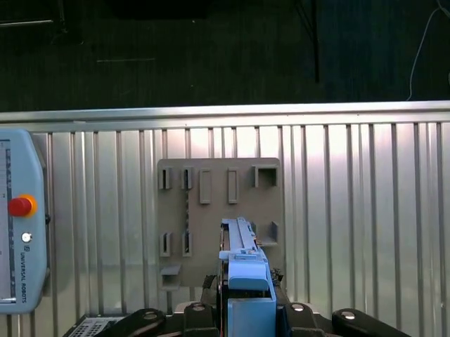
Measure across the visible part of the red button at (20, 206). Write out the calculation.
Physical size ≈ 2.9 cm
Opposite edges: (20, 197), (20, 216)
Size in the image = 216 - 197 = 19 px
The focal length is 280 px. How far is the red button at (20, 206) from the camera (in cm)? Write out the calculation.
Distance from the camera = focal length × physical size / size in the image = 280 × 2.9 / 19 = 42.7 cm
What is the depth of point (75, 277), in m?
0.474
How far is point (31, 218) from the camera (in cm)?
43.0
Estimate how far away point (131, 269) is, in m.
0.474
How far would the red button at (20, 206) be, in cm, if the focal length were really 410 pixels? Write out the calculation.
Distance from the camera = focal length × physical size / size in the image = 410 × 2.9 / 19 = 62.6 cm
